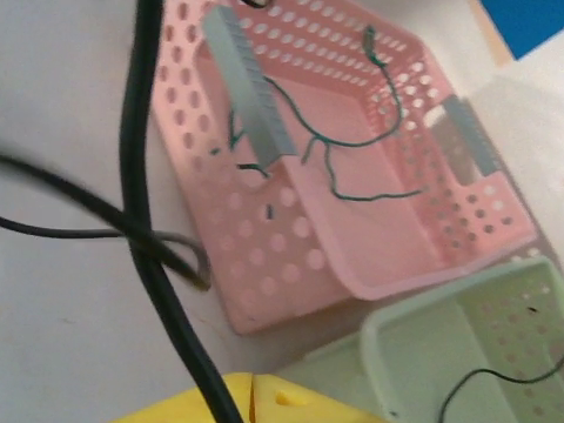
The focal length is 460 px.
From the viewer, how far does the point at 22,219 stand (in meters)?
0.183

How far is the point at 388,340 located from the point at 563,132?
0.273 metres

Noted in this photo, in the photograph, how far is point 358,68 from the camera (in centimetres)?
43.2

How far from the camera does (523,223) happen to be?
39.1 cm

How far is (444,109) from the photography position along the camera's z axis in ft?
1.411

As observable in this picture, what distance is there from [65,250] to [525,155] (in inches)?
16.83

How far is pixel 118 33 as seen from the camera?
0.282 meters

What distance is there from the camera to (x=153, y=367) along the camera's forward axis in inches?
7.57

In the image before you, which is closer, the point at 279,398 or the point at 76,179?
the point at 279,398

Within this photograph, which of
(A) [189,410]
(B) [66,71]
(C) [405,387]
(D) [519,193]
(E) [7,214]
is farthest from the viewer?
(D) [519,193]

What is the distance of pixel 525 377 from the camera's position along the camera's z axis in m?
0.382

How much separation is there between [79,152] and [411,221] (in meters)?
0.307

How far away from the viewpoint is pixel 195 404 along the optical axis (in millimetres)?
73

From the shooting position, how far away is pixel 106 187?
220 mm

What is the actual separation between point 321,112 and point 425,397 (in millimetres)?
243

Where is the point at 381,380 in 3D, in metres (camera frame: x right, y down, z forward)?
(0.034, 0.058, 0.160)

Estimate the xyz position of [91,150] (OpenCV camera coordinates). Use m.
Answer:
(-0.095, -0.030, 0.225)

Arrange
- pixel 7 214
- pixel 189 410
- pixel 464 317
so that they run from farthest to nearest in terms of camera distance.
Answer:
pixel 464 317, pixel 7 214, pixel 189 410

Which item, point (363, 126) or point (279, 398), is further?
point (363, 126)

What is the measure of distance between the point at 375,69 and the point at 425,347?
258mm

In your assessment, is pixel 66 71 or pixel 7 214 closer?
pixel 7 214

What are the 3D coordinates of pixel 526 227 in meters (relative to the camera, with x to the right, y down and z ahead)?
(0.198, 0.013, 0.389)

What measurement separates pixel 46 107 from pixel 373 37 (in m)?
0.273
